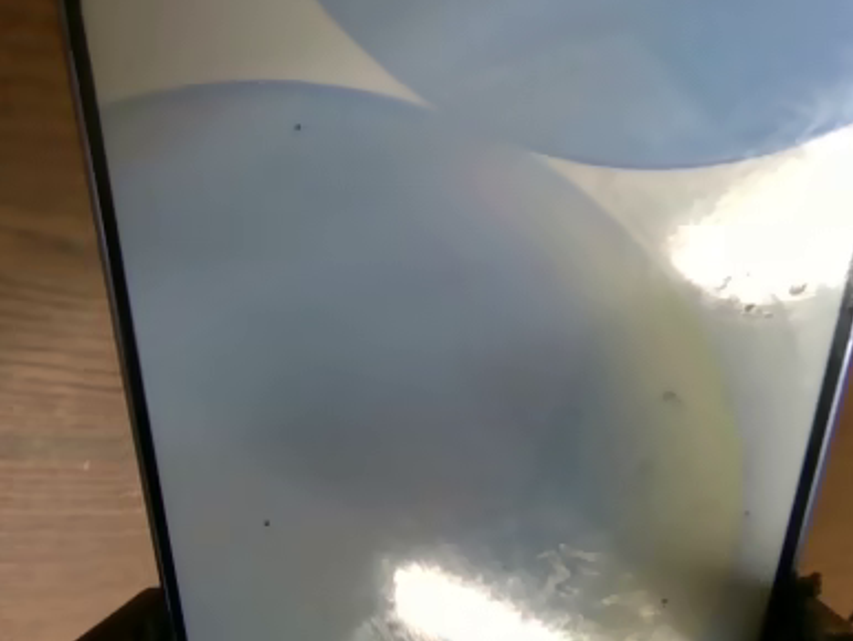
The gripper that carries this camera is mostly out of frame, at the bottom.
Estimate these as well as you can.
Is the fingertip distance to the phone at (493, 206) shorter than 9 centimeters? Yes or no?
Yes.
